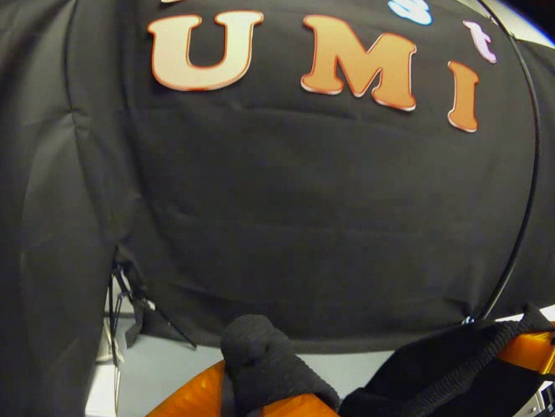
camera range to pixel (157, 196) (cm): 72.9
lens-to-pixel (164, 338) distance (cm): 98.6
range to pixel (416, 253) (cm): 81.0
